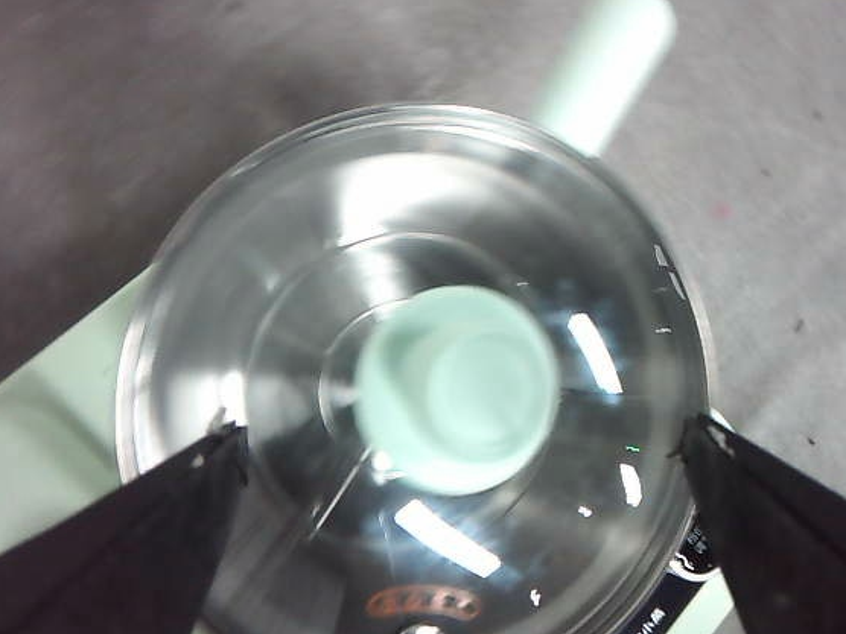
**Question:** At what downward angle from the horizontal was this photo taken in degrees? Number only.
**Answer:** 79

